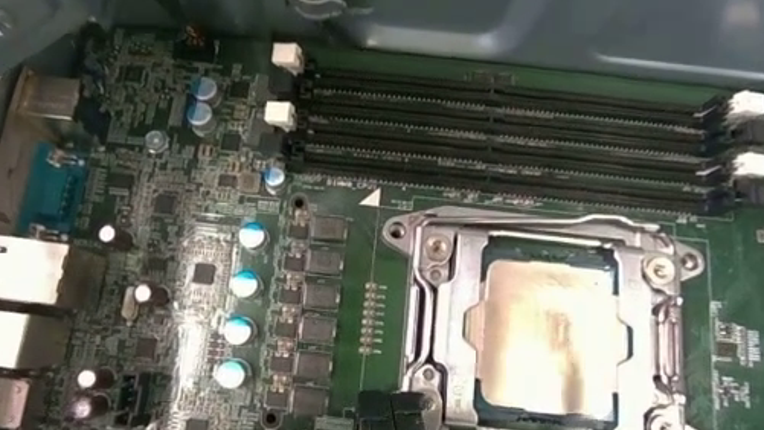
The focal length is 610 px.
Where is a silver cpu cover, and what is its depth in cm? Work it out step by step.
Position in the image: (545, 328)
Edges: (406, 334), (682, 349)
Size in pixels = √((682 - 406)² + (349 - 334)²) = 276 px
Actual size ≈ 8.3 cm
Depth = focal length × actual size / size in pixels = 610 × 8.3 / 276 = 18.3 cm
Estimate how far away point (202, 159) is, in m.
0.199
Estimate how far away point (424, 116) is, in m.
0.202
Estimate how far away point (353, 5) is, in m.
0.195
